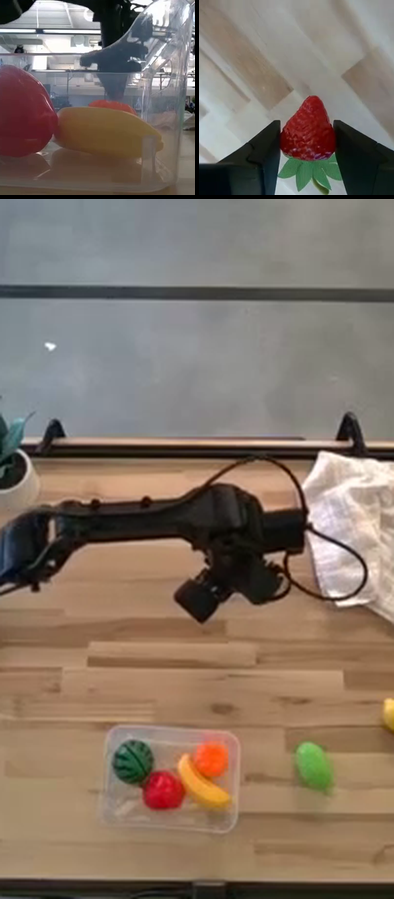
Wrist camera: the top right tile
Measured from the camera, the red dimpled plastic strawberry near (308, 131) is 0.089 m away.
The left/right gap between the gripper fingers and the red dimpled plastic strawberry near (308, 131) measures 0.003 m to the left.
